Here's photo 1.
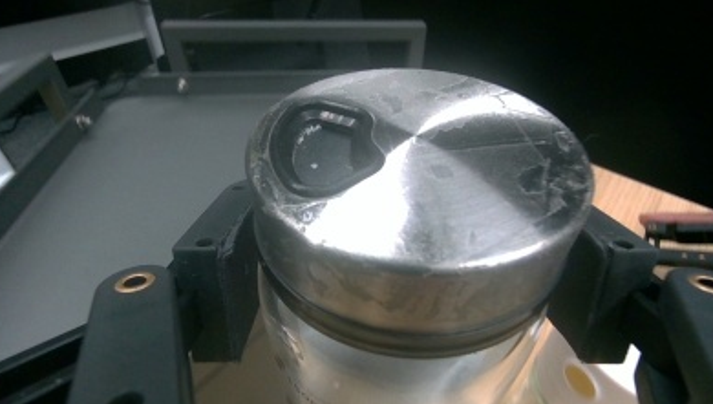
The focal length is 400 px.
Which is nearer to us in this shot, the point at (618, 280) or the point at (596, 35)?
Looks like the point at (618, 280).

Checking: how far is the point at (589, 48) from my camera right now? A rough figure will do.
I'd say 61 centimeters.

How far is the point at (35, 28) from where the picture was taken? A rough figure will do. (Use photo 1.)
About 156 centimeters.

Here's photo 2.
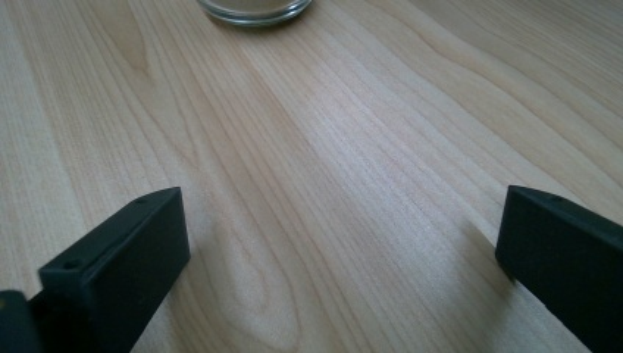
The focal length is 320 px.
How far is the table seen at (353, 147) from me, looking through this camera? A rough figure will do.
About 14 centimeters from the camera.

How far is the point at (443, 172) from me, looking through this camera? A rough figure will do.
It's 14 centimeters away.

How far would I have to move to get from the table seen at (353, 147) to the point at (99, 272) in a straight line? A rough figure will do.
Around 11 centimeters, point to point.

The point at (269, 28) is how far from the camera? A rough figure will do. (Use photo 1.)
About 35 centimeters.

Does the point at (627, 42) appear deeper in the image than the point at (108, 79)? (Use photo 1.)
nope

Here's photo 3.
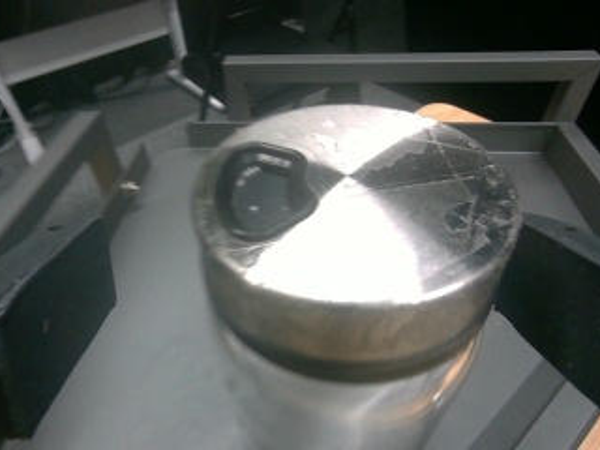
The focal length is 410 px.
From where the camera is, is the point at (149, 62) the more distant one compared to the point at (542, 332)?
yep

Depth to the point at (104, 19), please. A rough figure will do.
That's 168 centimeters.

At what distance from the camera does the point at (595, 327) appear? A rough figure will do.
Roughly 7 centimeters.

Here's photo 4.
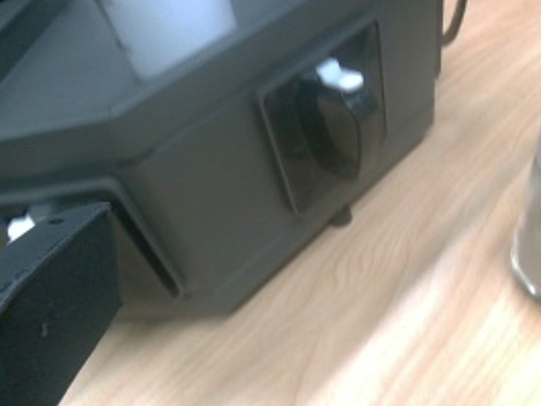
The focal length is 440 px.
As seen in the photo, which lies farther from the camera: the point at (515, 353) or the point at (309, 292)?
Farther: the point at (309, 292)

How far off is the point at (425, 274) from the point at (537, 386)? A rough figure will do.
7 centimeters or so.

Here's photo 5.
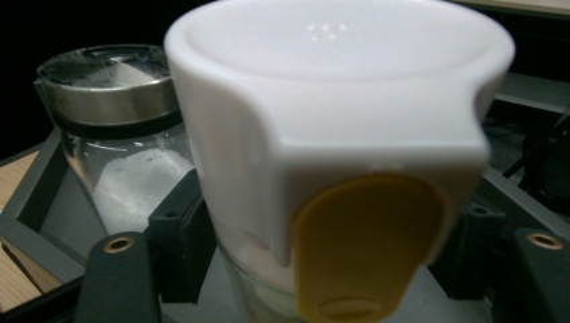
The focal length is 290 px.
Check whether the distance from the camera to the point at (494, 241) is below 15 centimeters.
yep

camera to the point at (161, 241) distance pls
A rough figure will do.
About 7 centimeters from the camera.

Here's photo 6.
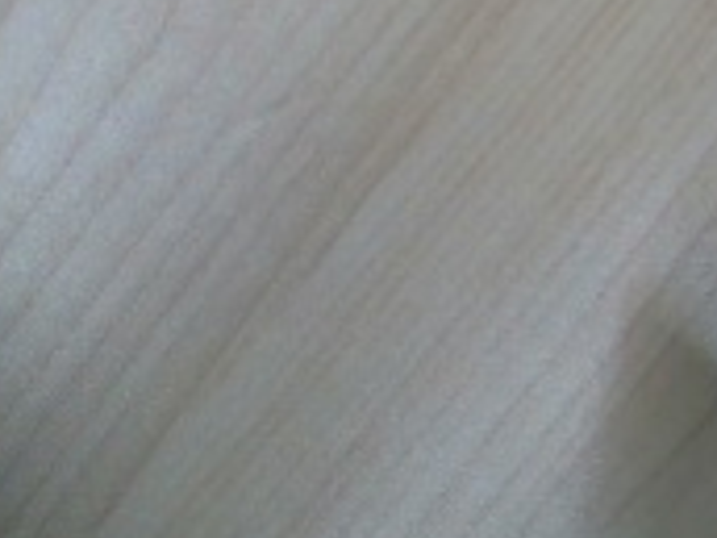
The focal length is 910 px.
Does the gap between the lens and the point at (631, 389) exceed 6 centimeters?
yep

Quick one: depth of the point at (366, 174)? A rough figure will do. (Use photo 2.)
Looks like 14 centimeters.

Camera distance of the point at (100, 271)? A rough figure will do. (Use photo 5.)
The point at (100, 271) sits about 6 centimeters away.

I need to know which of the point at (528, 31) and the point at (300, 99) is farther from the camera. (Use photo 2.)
The point at (528, 31) lies farther out.

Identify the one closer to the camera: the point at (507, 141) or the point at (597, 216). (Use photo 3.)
Going with the point at (597, 216).

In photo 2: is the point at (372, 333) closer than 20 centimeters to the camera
yep

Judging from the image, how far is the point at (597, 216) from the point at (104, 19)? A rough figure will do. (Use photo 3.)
Just about 199 centimeters.

